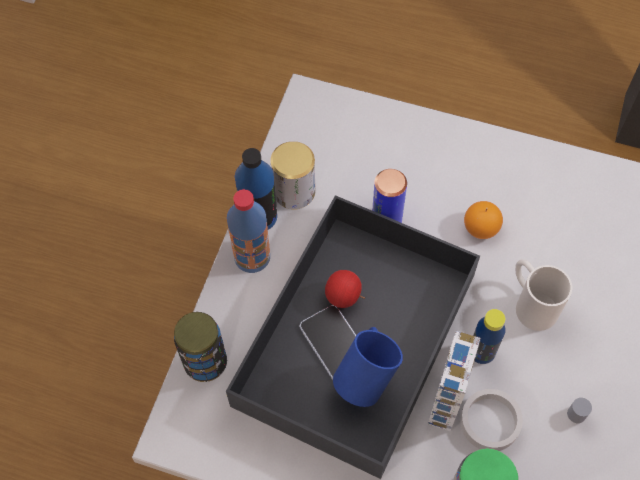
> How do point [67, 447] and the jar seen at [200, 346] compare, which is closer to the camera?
jar seen at [200, 346]
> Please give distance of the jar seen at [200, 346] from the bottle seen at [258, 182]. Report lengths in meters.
0.28
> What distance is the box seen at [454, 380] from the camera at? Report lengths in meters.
1.33
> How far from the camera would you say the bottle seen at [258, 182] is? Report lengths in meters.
1.52
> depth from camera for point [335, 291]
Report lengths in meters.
1.53
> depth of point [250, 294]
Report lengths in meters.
1.59
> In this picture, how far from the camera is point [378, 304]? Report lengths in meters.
1.58
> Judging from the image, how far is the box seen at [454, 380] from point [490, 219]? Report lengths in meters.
0.36
